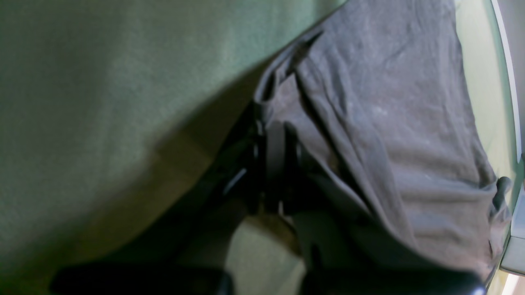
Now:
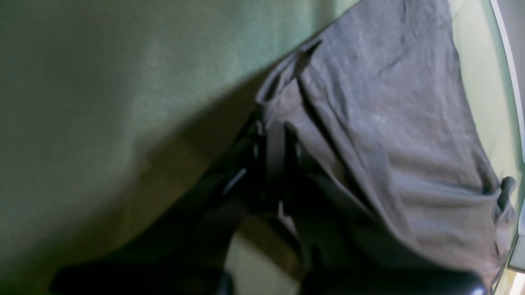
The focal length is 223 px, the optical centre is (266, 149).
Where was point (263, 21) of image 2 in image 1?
[263, 11]
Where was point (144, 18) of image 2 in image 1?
out of view
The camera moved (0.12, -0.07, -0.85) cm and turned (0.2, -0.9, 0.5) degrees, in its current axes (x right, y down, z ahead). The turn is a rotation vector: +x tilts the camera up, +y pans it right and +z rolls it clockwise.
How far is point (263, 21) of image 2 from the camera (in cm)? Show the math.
Same point in image 1: (263, 11)
Lens distortion: small
Without the rotation = (263, 11) rotated by (-0.2, 0.9, -0.5) degrees = (265, 12)
Disparity in y = 12 − 21 = -9 px, too small to triangulate
Estimated depth ≈ 15.8 cm
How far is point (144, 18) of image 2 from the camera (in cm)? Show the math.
Same point in image 1: out of view, so can't triangulate
Estimated depth ≈ 12.1 cm
